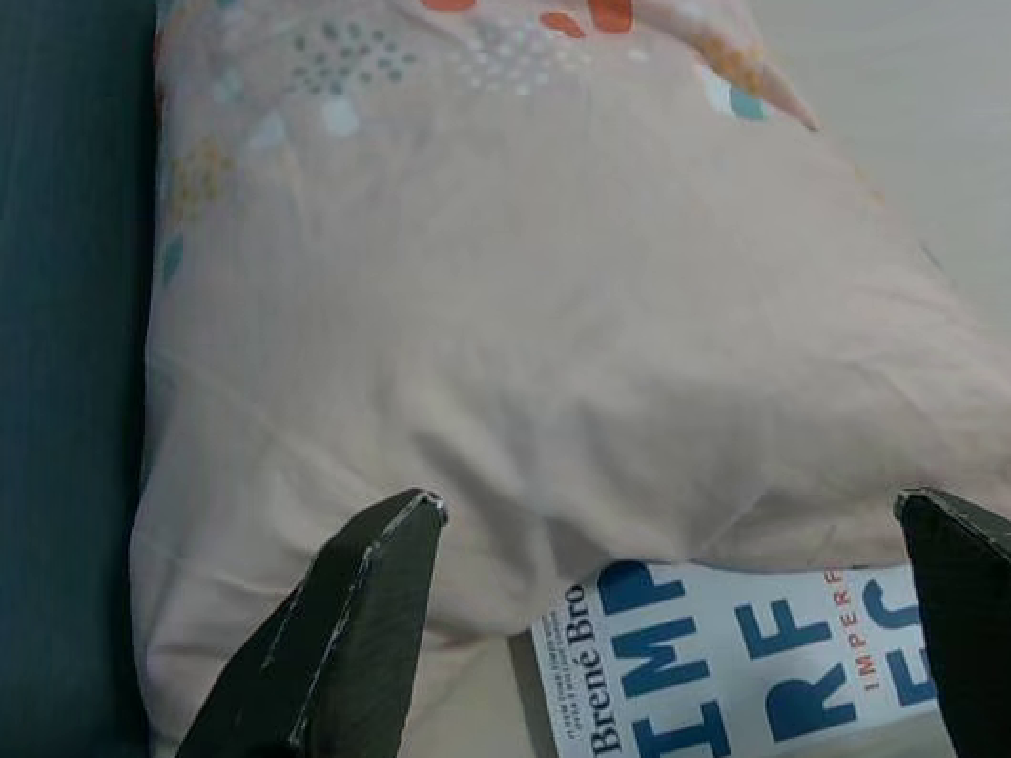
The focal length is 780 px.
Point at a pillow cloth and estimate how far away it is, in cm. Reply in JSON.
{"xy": [515, 245], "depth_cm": 31.2}
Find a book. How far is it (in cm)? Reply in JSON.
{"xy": [683, 673], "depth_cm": 36.4}
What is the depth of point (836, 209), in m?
0.368
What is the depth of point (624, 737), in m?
0.356
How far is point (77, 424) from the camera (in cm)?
37.1
